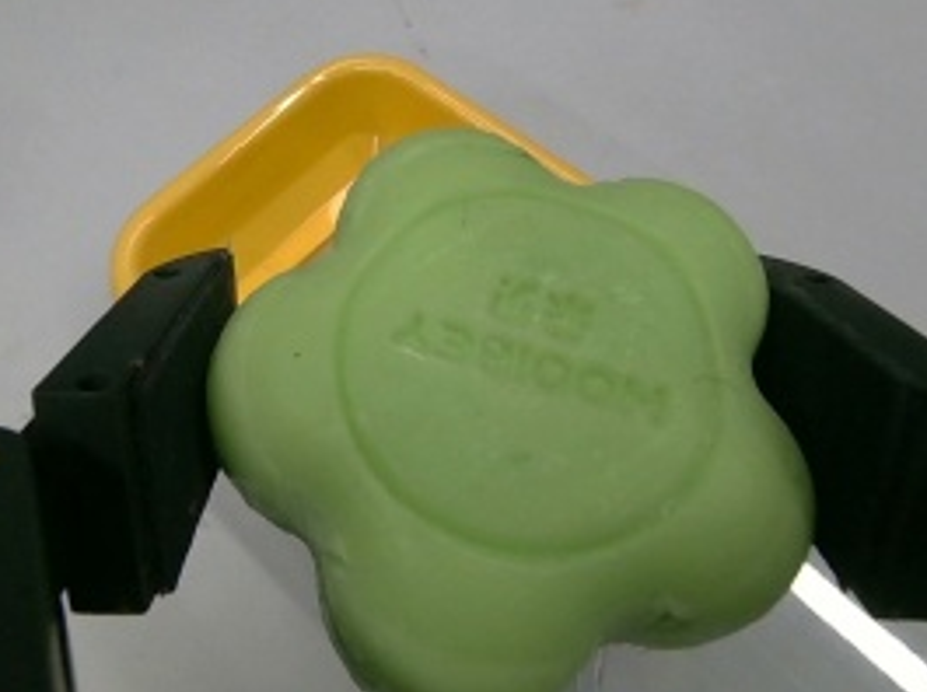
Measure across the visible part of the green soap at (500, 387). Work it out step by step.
Physical size ≈ 5.1 cm
Opposite edges: (413, 138), (593, 653)
Size in pixels = √((593 - 413)² + (653 - 138)²) = 546 px
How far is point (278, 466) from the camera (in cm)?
6.6
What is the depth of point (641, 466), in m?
0.06
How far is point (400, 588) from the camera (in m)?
0.06
